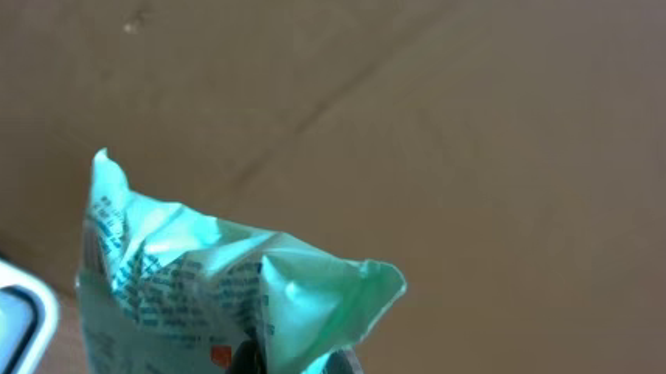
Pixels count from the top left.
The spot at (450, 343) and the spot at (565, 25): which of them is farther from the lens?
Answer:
The spot at (450, 343)
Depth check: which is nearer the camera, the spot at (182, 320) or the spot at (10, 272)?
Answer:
The spot at (182, 320)
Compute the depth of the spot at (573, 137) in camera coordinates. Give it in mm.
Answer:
275 mm
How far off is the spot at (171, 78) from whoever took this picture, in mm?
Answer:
254 mm
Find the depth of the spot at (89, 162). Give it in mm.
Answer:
288 mm
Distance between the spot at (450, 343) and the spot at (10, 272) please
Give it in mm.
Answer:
302 mm
